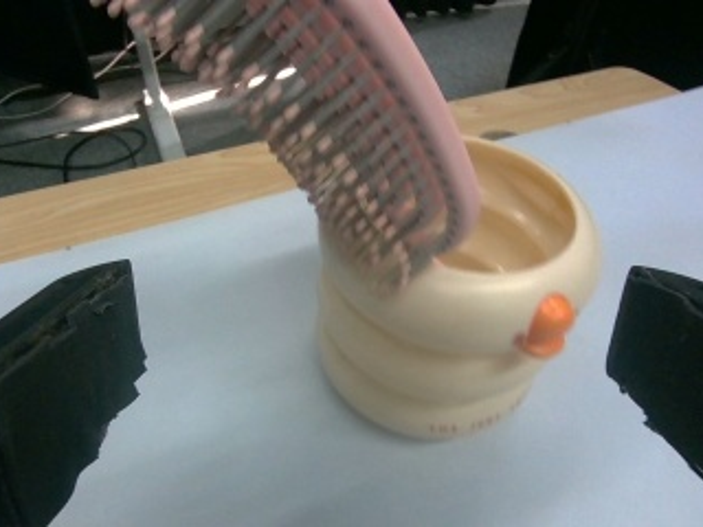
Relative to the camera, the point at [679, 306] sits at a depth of 0.071m.
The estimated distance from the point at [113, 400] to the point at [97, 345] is 0.011m.
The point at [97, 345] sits 0.074m from the camera.
